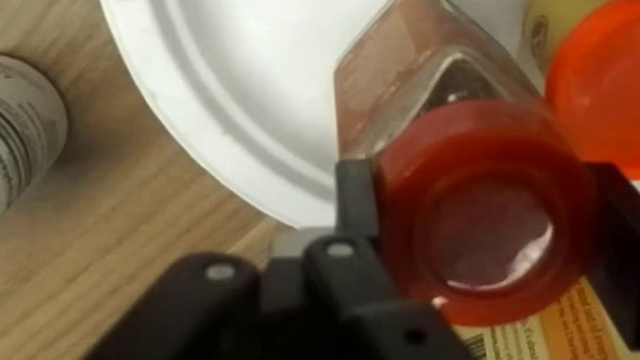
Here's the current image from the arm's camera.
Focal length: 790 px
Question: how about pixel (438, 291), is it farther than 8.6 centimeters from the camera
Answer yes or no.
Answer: Yes

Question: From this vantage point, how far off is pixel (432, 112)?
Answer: Looks like 15.5 centimeters.

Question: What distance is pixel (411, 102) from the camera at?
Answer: 17.0 centimeters.

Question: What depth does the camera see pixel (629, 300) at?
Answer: 14.0 centimeters.

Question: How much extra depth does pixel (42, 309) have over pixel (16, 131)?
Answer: About 8.1 centimeters.

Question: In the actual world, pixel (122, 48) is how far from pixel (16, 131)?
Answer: Just about 4.0 centimeters.

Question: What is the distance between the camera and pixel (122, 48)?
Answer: Around 24.1 centimeters.

